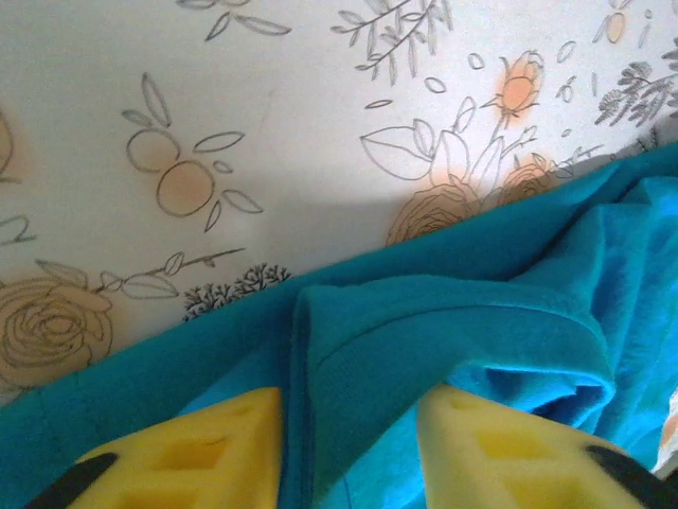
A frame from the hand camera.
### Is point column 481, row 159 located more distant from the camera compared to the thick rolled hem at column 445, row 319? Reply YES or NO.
YES.

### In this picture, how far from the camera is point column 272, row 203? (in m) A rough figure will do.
Looks like 0.10 m.

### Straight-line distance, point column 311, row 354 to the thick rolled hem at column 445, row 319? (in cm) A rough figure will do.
It's about 3 cm.

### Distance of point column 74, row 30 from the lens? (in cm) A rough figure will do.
7 cm from the camera.

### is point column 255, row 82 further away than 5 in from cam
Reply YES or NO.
NO.

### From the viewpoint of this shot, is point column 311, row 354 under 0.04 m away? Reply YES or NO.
NO.

